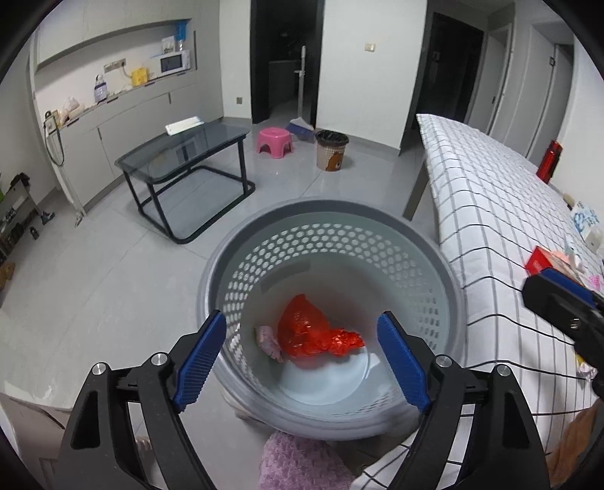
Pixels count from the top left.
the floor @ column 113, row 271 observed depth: 101.4 centimetres
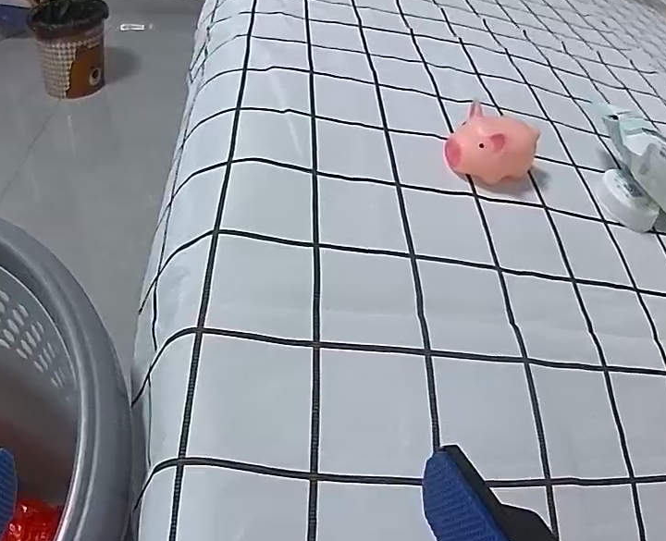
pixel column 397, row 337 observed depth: 19.7 centimetres
